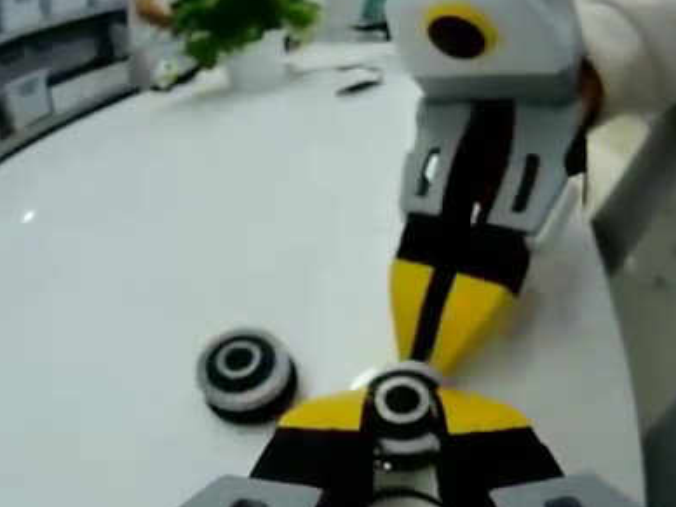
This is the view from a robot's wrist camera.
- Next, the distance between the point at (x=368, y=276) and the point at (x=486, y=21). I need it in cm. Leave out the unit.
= 14.9
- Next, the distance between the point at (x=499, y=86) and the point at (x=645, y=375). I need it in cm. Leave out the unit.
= 121.6
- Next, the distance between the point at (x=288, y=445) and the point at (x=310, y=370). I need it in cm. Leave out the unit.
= 8.6
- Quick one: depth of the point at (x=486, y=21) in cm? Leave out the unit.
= 10.2
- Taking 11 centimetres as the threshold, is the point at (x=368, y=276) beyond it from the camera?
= Yes.
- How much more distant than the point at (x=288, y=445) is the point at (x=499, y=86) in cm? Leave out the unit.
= 5.2
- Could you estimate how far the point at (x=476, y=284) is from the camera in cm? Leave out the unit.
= 13.2
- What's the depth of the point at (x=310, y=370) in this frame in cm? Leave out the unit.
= 16.4
